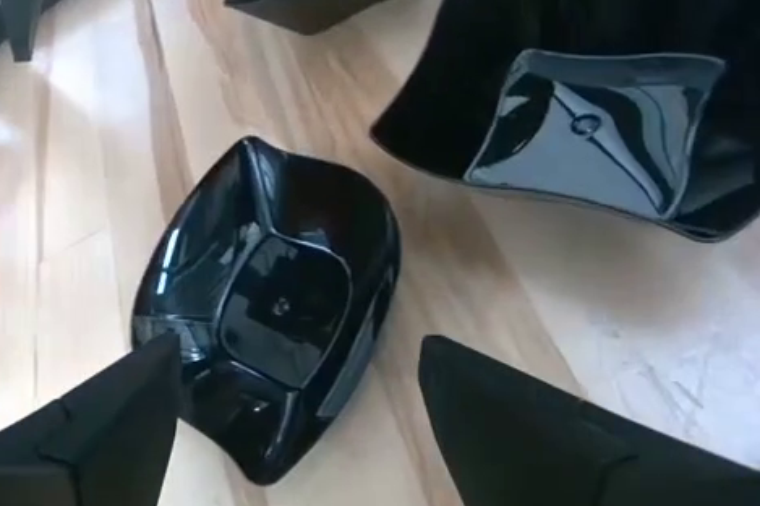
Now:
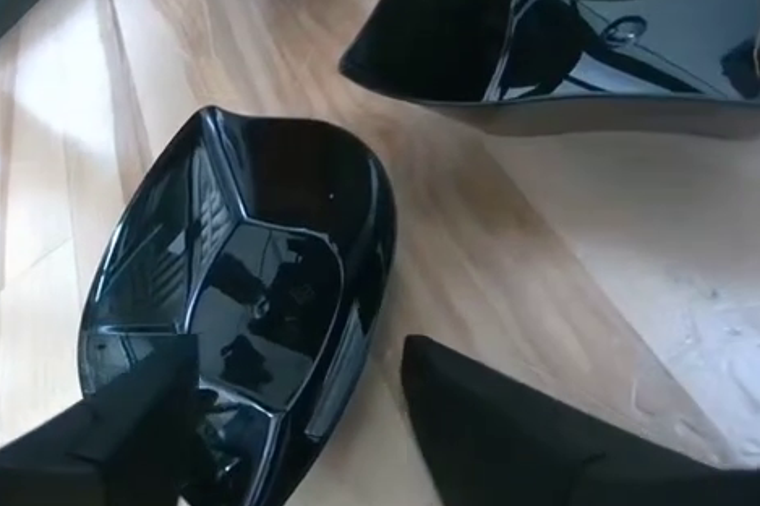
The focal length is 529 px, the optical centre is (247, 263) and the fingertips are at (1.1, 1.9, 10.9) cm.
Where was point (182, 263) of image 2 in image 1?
[226, 270]
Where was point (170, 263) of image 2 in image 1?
[220, 270]
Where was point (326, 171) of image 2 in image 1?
[348, 208]
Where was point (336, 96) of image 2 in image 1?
[355, 136]
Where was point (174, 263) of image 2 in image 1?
[221, 270]
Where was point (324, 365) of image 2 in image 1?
[341, 360]
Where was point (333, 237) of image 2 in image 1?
[347, 260]
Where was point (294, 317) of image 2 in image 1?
[309, 317]
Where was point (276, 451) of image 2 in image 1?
[292, 419]
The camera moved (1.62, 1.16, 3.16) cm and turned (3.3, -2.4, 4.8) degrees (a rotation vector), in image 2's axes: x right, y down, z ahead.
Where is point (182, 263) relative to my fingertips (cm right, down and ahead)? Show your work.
Same point in image 1: (226, 270)
Lens distortion: small
With the camera's turn undone = (226, 270) rotated by (-3.3, 2.4, -4.8) degrees = (250, 301)
Disparity in x = 250 - 182 = 68 px
Pixels from centre = 250 - 247 = 3 px
Depth = (focal length * move right - pixels from centre * move ahead) / disparity = (529 * 1.62 - 3 * 3.16) / 68 = (856.98 - 9.48) / 68 = 847.5 / 68 = 12.5 cm
Right of the camera = (x - centre x) * depth / focal length = (182 - 247) * 12.5 / 529 = -1.5 cm
Down from the camera = (y - centre y) * depth / focal length = (263 - 263) * 12.5 / 529 = 0.0 cm
From the fingertips = (right, down, depth) - fingertips = (-1.5, 0.0, 12.5) - (1.1, 1.9, 10.9) = (-2.6, -1.9, 1.6) cm
Would the fingertips close on that exact spot? no
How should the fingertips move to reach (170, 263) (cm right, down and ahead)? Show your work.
Same point in image 1: (220, 270)
Lens distortion: small
With the camera's turn undone = (220, 270) rotated by (-3.3, 2.4, -4.8) degrees = (244, 302)
Disparity in x = 244 - 170 = 74 px
Pixels from centre = 244 - 247 = -3 px
Depth = (focal length * move right - pixels from centre * move ahead) / disparity = (529 * 1.62 - (-3) * 3.16) / 74 = (856.98 - (-9.48)) / 74 = 866.46 / 74 = 11.7 cm
Right of the camera = (x - centre x) * depth / focal length = (170 - 247) * 11.7 / 529 = -1.7 cm
Down from the camera = (y - centre y) * depth / focal length = (263 - 263) * 11.7 / 529 = 0.0 cm
From the fingertips = (right, down, depth) - fingertips = (-1.7, 0.0, 11.7) - (1.1, 1.9, 10.9) = (-2.8, -1.9, 0.8) cm
Would the fingertips close on that exact spot? maybe
